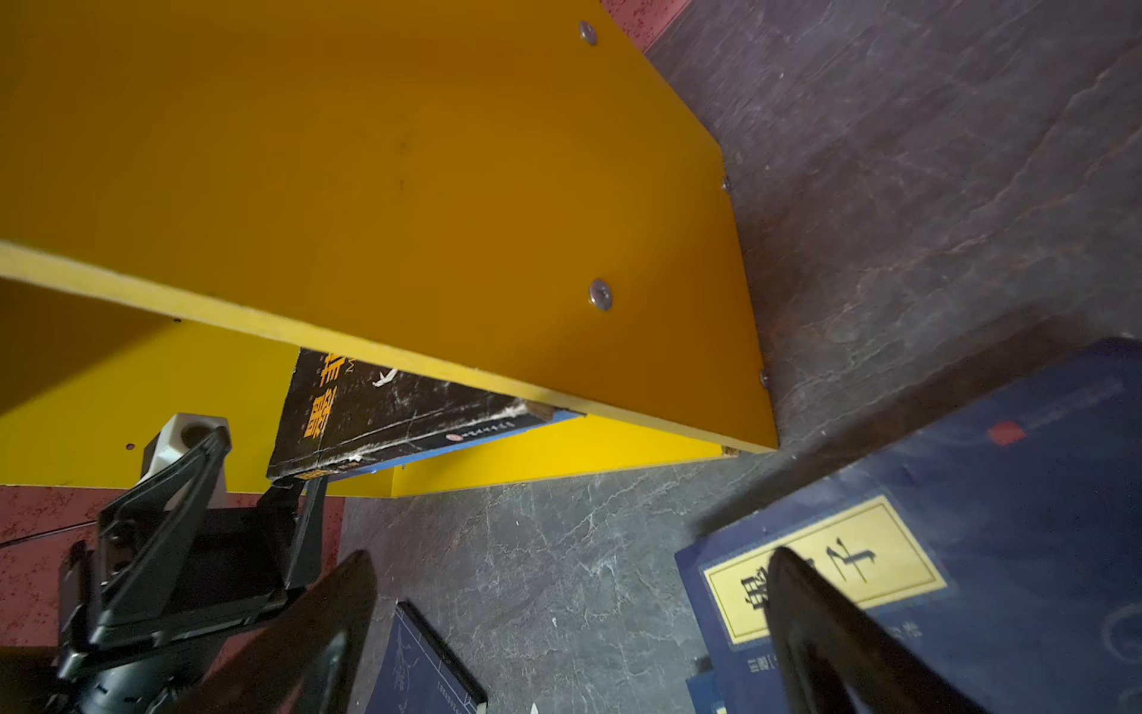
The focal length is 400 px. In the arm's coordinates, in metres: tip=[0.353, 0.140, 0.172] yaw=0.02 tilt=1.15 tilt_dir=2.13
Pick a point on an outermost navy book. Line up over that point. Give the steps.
Outermost navy book: at (977, 531)
Going straight down, the gripper lands at: (814, 558)
Offset right in the picture ~ 0.063 m
Offset up in the picture ~ 0.009 m
Picture right, in the arm's axes = (cos(yaw), sin(yaw)) = (cos(0.02), sin(0.02)) = (1.000, 0.020)
Picture up, in the arm's axes = (-sin(yaw), cos(yaw)) = (-0.020, 1.000)
Move = offset right * picture right + offset up * picture up = 0.063 * (1.000, 0.020) + 0.009 * (-0.020, 1.000) = (0.063, 0.010) m
Goal = tip + move = (0.353, 0.140) + (0.063, 0.010) = (0.416, 0.150) m
Length of the move = sqrt(0.063**2 + 0.010**2) = 0.064 m
Already lined up (within 0.02 m)? 0.064 >= 0.02, so no
